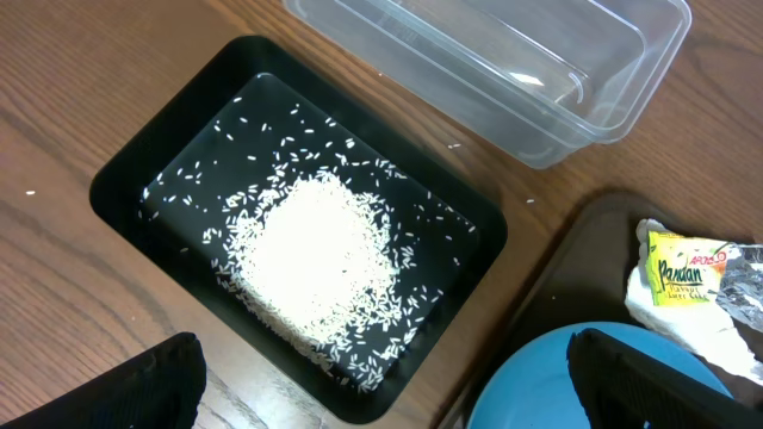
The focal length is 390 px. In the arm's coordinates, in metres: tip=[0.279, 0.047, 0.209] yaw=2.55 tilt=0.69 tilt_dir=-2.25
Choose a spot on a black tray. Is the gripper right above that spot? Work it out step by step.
Black tray: pixel (253, 72)
Where the gripper would land: (363, 321)
Error right in the picture ≈ -0.103 m
Error up in the picture ≈ 0.213 m
Picture right, in the arm's axes = (cos(yaw), sin(yaw)) = (cos(2.55), sin(2.55)) = (-0.830, 0.558)
Picture up, in the arm's axes = (-sin(yaw), cos(yaw)) = (-0.558, -0.830)
Move = error right * picture right + error up * picture up = -0.103 * (-0.830, 0.558) + 0.213 * (-0.558, -0.830) = (-0.033, -0.234) m
New position = tip + move = (0.279, 0.047) + (-0.033, -0.234) = (0.246, -0.187) m
Distance to move = sqrt((-0.033)^2 + (-0.234)^2) = 0.236 m
Lined up (within 0.02 m)? 0.236 >= 0.02, so no
